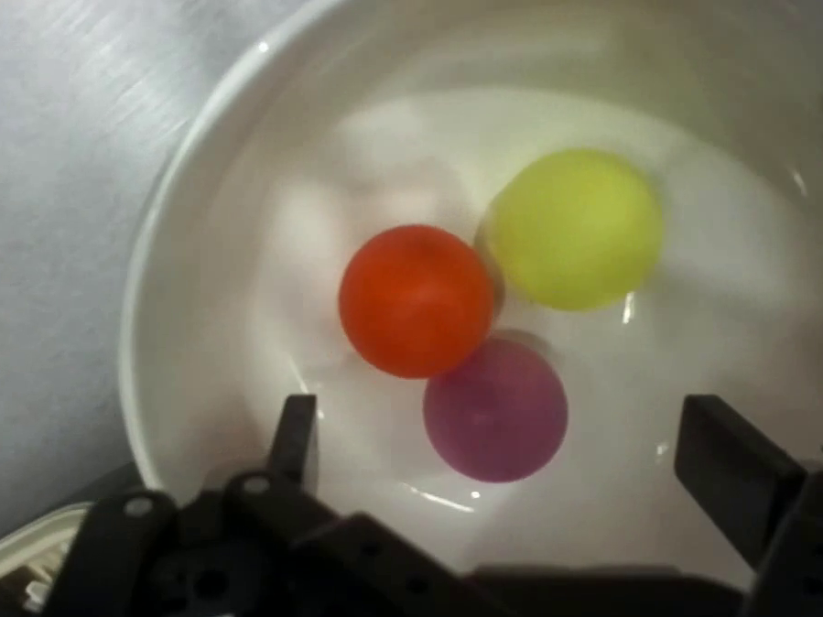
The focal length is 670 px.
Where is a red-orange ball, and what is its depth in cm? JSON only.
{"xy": [417, 302], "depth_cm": 16.0}
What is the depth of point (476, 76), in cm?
16.3
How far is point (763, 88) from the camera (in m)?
0.158
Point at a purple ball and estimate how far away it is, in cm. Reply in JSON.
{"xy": [495, 411], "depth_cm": 18.3}
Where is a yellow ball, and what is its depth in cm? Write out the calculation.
Location: (573, 229)
Edges: (481, 229), (664, 229)
Size in the image = 664 - 481 = 183 px
Physical size ~ 4.4 cm
Distance from the camera = focal length * physical size / size in the image = 670 * 4.4 / 183 = 16.1 cm
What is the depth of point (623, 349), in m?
0.199
